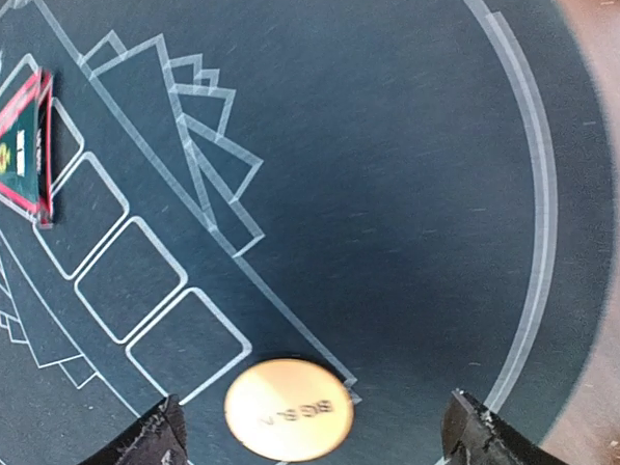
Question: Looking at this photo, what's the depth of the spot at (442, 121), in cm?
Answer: 12.2 cm.

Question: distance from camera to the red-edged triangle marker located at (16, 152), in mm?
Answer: 117 mm.

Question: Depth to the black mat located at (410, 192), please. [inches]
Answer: 4.9 in.

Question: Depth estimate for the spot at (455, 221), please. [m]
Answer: 0.125 m.

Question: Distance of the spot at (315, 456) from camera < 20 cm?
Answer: Yes.

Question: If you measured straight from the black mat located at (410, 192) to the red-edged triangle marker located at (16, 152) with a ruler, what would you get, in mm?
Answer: 171 mm.

